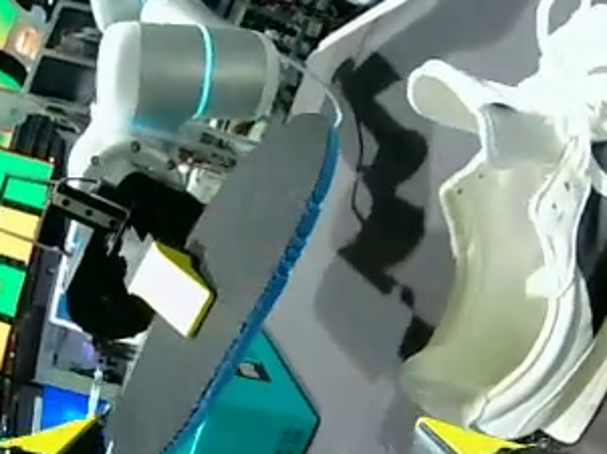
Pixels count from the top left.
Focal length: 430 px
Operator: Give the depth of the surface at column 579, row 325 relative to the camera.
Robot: 17.1 centimetres.
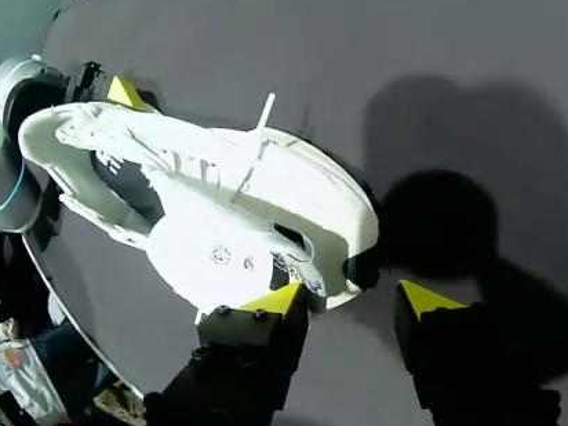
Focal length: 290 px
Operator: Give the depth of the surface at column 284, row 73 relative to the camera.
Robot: 19.3 centimetres.
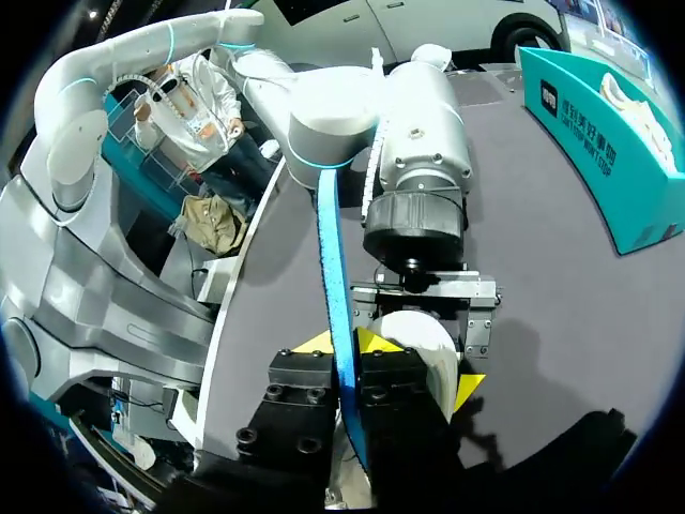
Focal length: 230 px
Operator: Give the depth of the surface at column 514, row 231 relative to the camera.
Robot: 21.8 centimetres.
